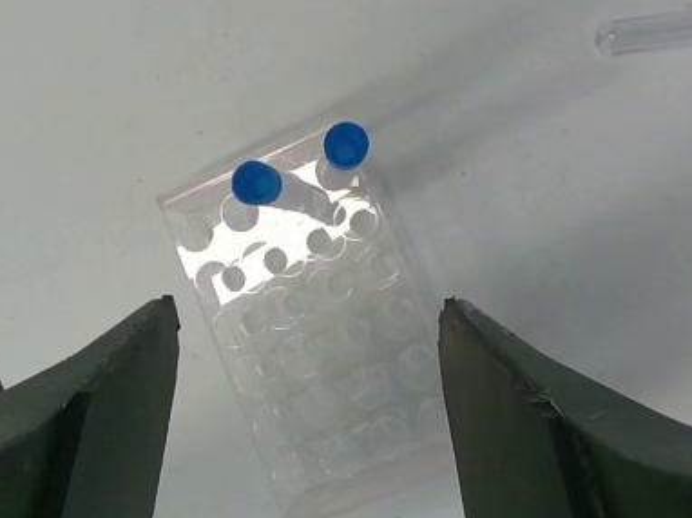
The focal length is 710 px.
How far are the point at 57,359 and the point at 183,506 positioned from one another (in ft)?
0.274

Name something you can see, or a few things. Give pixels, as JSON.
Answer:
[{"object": "clear tube rack", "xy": [323, 375]}]

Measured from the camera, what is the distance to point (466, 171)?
282mm

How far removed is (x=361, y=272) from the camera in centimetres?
28.7

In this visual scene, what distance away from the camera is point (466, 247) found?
28.2 cm

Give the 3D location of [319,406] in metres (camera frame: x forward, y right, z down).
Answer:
(0.289, -0.011, 0.060)

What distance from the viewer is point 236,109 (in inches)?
11.55

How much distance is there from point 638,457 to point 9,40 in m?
0.318

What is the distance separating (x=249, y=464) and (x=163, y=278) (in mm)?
85

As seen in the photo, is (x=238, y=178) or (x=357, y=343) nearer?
(x=238, y=178)

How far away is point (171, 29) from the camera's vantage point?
29.7 centimetres

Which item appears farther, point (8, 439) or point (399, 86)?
point (399, 86)

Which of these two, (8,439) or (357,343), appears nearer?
(8,439)

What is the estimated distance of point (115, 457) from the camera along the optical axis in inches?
4.04

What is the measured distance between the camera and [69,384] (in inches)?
3.81

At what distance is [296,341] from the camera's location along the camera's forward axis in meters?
0.290

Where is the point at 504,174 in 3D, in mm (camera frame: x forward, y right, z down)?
(280, 62, -33)

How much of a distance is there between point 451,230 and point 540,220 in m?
0.034
